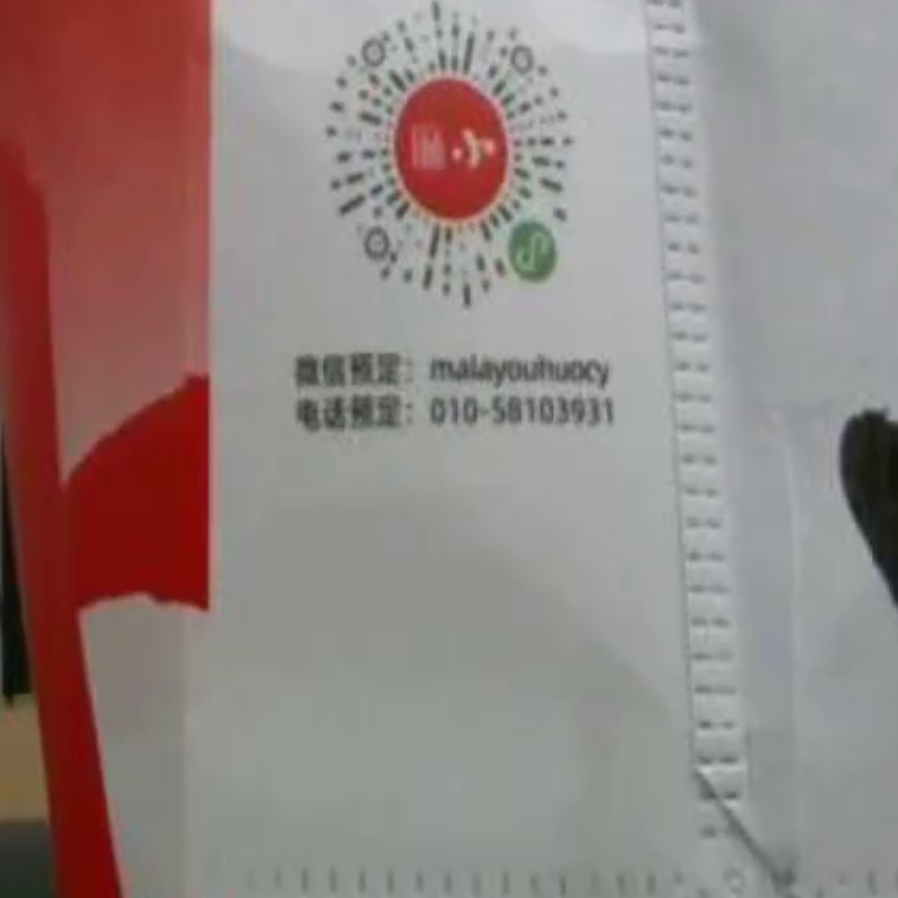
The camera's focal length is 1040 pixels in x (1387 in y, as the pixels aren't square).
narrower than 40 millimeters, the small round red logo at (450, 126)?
Yep.
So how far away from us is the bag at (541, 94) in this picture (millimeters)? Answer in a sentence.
The distance between the lens and the bag at (541, 94) is 196 millimeters.
